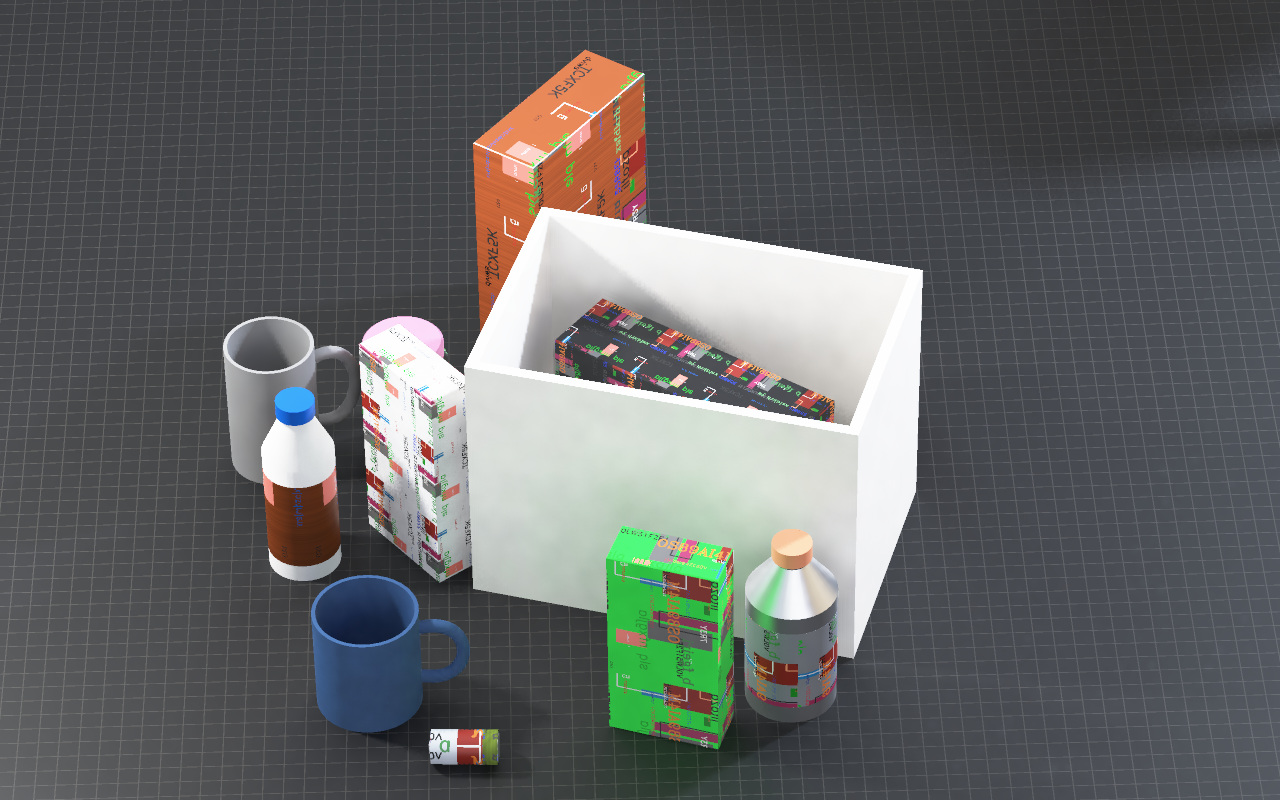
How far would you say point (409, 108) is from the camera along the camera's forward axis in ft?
14.70

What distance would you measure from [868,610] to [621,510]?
21.0cm

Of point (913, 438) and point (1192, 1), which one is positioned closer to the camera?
point (913, 438)

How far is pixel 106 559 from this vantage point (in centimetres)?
403.6

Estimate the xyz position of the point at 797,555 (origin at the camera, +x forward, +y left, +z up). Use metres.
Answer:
(3.808, -0.115, -0.113)

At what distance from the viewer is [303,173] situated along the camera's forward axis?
14.471 ft

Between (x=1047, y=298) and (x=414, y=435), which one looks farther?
(x=1047, y=298)

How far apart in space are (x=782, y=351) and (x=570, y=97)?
0.28 m

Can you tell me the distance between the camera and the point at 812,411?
3.91 metres

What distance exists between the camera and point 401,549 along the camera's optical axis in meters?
4.04

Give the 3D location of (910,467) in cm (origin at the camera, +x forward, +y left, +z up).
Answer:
(404.5, -20.9, -5.2)

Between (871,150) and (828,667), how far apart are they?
693 millimetres

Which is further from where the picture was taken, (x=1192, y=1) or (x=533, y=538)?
(x=1192, y=1)

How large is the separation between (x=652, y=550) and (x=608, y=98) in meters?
0.48

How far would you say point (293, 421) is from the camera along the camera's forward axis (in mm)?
3929

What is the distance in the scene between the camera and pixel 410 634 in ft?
12.62

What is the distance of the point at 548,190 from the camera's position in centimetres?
408.2
